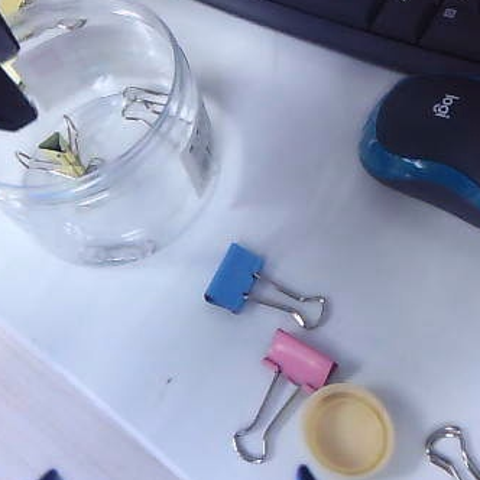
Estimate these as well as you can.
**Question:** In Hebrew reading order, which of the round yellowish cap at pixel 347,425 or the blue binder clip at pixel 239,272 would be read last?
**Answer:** the blue binder clip

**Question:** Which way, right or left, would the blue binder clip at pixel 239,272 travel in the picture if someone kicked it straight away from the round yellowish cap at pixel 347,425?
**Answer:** left

